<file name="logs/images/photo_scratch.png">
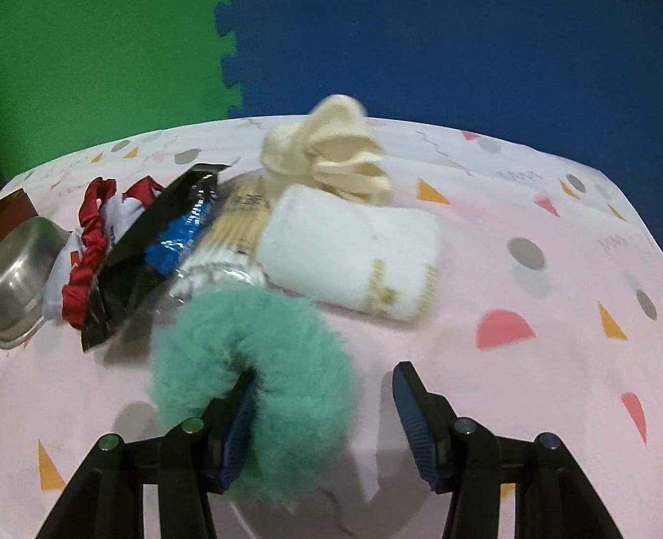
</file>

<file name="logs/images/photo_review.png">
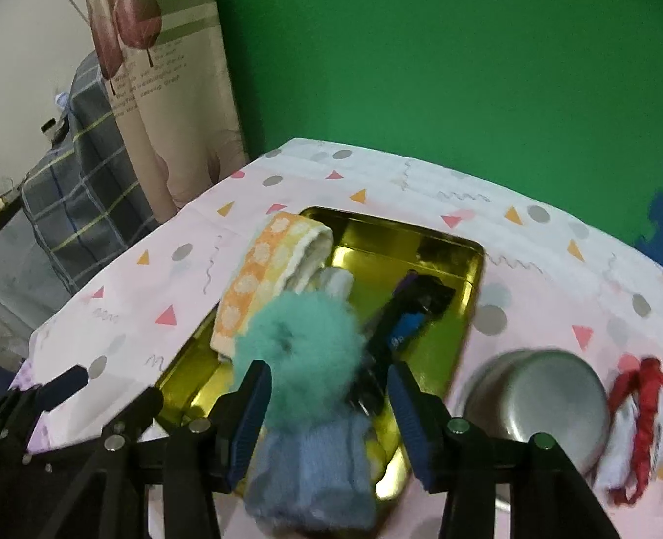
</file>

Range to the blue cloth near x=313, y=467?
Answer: 11.4 centimetres.
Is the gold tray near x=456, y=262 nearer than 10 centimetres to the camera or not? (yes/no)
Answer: No.
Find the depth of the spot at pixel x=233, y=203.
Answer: 42.2 centimetres.
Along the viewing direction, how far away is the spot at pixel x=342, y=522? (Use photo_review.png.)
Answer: 10.3 centimetres.
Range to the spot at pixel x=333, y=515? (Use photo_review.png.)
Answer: 10.4 centimetres.
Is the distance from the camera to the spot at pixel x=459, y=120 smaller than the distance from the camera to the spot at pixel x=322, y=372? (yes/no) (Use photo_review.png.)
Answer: No.
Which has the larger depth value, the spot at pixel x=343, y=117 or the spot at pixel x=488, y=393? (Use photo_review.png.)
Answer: The spot at pixel x=343, y=117.
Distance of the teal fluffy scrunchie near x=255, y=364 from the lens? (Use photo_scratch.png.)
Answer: 10.3 centimetres.
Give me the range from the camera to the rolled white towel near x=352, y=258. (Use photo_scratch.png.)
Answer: 13.1 centimetres.
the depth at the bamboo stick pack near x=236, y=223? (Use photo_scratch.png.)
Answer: 16.7 centimetres.
